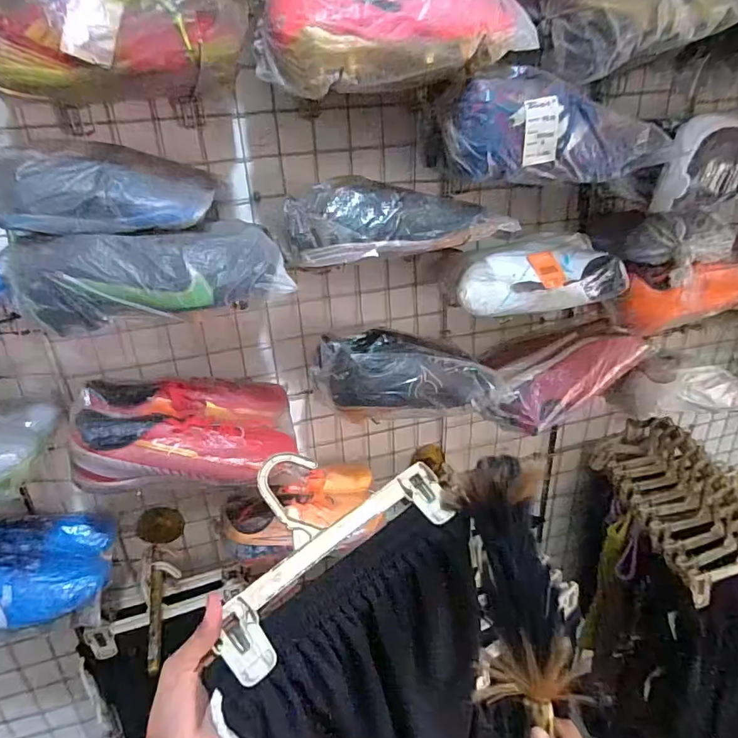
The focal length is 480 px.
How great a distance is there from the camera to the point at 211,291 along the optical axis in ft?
1.614

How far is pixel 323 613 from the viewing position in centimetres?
38.6

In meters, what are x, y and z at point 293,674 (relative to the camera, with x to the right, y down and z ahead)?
(-0.060, 0.240, 0.364)

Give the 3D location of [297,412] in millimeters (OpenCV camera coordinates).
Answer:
(-125, 75, 805)

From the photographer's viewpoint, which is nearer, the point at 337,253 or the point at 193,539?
the point at 337,253

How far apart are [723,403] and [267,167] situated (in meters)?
0.837

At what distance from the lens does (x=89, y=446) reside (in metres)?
0.527

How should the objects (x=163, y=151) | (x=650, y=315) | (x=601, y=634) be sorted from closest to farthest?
(x=163, y=151) < (x=650, y=315) < (x=601, y=634)

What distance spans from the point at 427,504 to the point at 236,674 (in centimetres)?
21.6

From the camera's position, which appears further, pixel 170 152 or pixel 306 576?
pixel 170 152

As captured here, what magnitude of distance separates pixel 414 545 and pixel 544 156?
1.492ft

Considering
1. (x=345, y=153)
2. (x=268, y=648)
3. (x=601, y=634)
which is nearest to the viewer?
(x=268, y=648)

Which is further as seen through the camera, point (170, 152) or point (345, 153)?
point (345, 153)

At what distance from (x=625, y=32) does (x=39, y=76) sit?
60.5 centimetres

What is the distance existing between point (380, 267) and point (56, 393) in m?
0.505

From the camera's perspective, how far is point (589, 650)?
1.193 m

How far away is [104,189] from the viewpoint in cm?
46.6

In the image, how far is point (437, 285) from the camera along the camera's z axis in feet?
2.601

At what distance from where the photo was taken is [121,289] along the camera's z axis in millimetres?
476

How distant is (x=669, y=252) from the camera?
74.2 centimetres

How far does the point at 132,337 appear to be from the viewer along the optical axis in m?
0.658

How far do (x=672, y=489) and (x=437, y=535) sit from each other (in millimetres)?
741

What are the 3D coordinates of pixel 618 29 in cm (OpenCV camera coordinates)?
(27.3, -37.5, 56.1)
